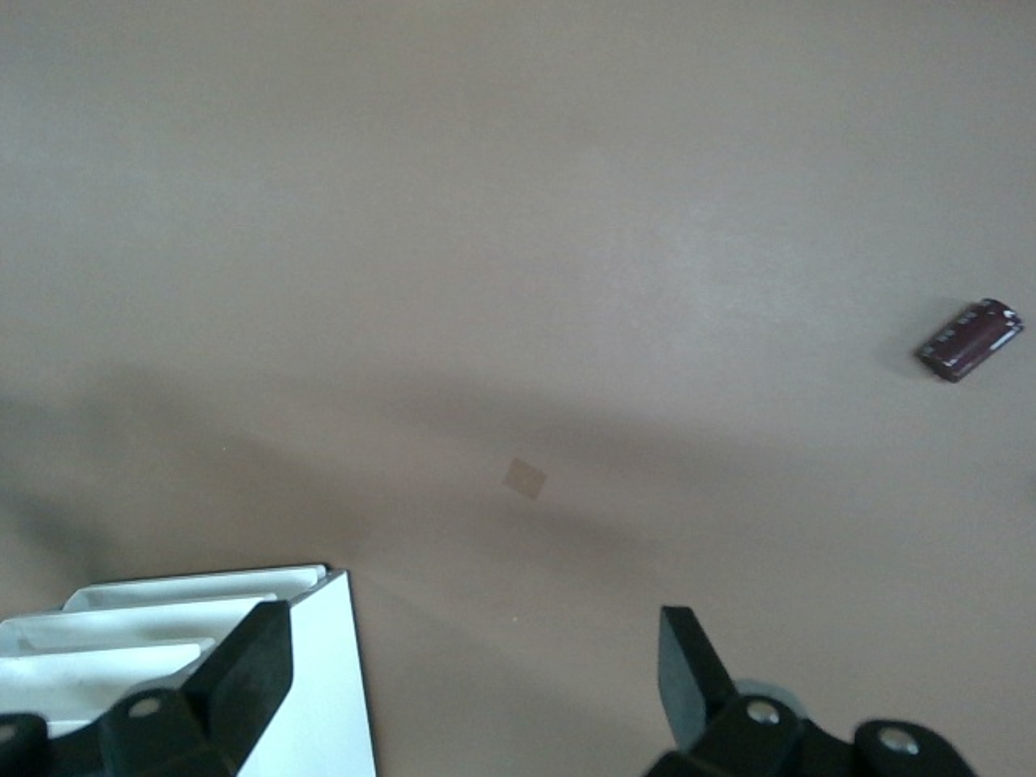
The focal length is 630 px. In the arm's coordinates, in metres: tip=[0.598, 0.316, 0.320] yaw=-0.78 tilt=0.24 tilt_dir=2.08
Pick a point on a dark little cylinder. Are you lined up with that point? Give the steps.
Dark little cylinder: pixel (988, 322)
Where the gripper would land: (601, 448)
Gap right in the image ≈ 0.247 m
Gap up in the image ≈ 0.088 m
Image right, in the arm's axes = (cos(yaw), sin(yaw)) = (cos(-0.78), sin(-0.78)) = (0.711, -0.703)
Image up, in the arm's axes = (-sin(yaw), cos(yaw)) = (0.703, 0.711)
Move = gap right * image right + gap up * image up = 0.247 * (0.711, -0.703) + 0.088 * (0.703, 0.711) = (0.237, -0.111) m
Goal = tip + move = (0.598, 0.316) + (0.237, -0.111) = (0.835, 0.205) m
Length of the move = sqrt(0.237^2 + (-0.111)^2) = 0.262 m
Lined up (within 0.02 m)? 0.262 >= 0.02, so no
